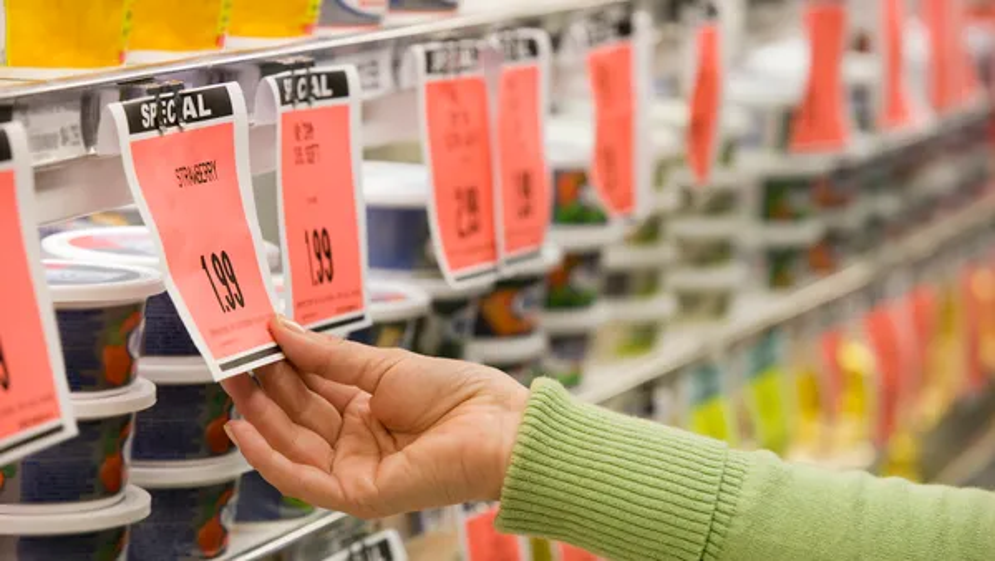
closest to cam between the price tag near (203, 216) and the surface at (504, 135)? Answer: the price tag near (203, 216)
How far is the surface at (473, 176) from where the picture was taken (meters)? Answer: ~1.68 metres
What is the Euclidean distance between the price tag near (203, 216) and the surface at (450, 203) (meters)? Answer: ~0.30 metres
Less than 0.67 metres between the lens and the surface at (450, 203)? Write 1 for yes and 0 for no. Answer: 0
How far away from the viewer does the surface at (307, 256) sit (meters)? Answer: ~1.48 metres
